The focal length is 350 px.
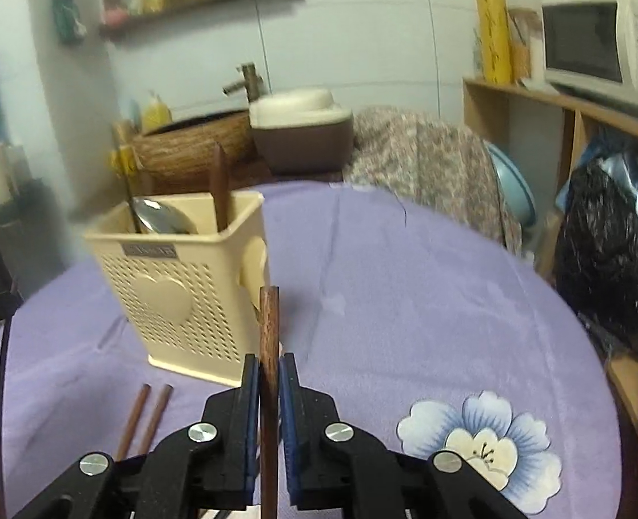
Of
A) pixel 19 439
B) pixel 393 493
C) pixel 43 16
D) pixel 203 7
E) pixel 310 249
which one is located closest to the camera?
pixel 393 493

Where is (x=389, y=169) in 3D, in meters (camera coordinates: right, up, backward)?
(0.165, 0.205, -0.776)

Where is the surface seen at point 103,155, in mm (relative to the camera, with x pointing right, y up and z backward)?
(-736, 376, -1018)

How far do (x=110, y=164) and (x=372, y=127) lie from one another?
89.6 cm

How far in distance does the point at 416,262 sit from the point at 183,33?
1132mm

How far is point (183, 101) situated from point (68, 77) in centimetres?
43.6

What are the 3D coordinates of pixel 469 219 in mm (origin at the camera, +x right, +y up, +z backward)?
(377, 101, -819)

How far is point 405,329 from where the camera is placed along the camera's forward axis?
1.103 ft

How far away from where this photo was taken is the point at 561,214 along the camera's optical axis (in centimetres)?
84.4

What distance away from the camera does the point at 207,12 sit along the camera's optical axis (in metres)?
0.95

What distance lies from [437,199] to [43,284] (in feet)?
3.94

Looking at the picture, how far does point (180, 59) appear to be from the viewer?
3.394 feet

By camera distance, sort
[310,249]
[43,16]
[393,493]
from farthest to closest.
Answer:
[43,16] > [310,249] > [393,493]

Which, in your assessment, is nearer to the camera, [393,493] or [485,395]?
[393,493]

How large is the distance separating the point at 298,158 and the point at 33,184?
30.74 inches

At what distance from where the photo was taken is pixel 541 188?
989mm

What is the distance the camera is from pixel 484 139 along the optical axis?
1.17m

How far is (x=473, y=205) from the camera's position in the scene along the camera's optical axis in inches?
32.02

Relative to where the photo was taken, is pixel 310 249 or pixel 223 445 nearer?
pixel 223 445

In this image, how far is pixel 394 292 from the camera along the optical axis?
0.39 metres

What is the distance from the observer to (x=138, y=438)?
24.1cm

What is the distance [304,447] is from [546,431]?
10.25 inches

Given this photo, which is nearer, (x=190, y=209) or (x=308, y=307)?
(x=190, y=209)
